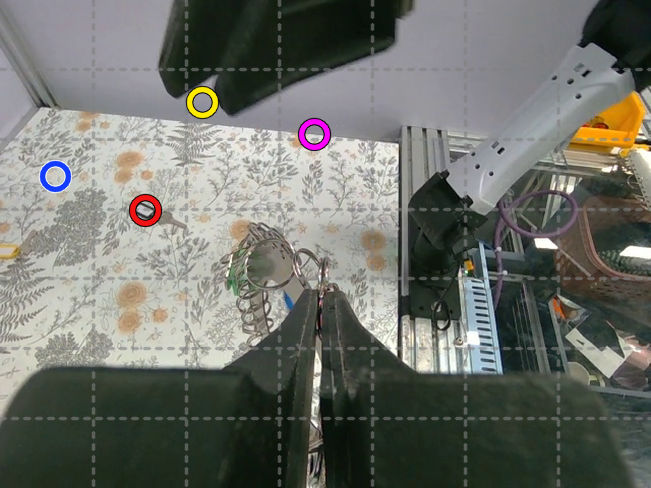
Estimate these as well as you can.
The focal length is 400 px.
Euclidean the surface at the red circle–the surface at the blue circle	18.6 cm
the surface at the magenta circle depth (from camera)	82.5 cm
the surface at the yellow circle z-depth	78.1 cm
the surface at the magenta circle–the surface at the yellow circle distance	23.1 cm
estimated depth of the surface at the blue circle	66.4 cm
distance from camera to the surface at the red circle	62.9 cm
